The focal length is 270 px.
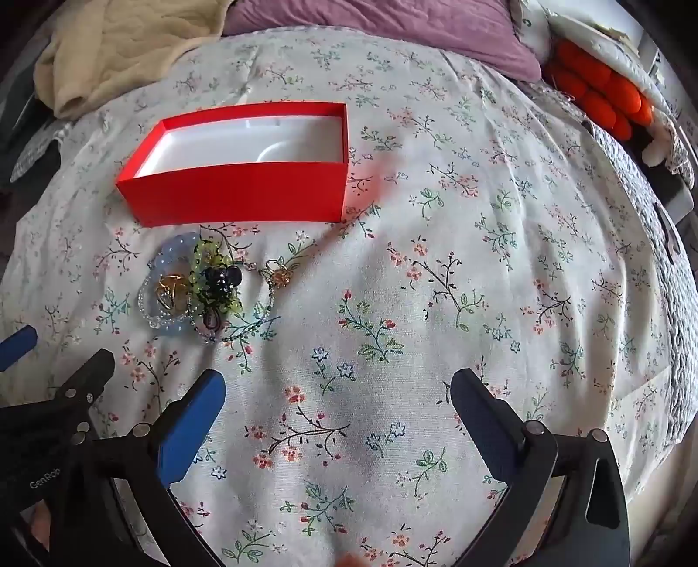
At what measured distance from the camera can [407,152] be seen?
238 millimetres

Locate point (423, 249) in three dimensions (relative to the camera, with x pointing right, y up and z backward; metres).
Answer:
(0.061, 0.034, -0.193)

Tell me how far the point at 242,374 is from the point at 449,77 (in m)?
0.485

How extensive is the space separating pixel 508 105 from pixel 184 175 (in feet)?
1.515

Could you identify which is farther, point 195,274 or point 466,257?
point 466,257

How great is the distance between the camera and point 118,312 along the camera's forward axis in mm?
159

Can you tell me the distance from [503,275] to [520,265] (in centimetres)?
2.6

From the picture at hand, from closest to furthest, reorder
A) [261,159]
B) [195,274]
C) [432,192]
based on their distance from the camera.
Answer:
1. [195,274]
2. [261,159]
3. [432,192]

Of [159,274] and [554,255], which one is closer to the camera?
[159,274]

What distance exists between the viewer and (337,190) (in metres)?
0.174

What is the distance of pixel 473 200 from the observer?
221 mm

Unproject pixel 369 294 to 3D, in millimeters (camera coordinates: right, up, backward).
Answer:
(19, 0, -180)

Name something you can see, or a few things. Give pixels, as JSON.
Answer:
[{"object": "purple pillow", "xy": [391, 30]}, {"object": "beige blanket", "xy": [125, 40]}]

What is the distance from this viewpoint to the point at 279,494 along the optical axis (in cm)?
12.2

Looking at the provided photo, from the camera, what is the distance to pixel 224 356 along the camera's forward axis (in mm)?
156

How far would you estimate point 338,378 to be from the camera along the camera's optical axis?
0.513 ft

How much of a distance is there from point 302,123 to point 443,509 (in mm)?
313

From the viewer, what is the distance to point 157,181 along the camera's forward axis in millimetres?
148
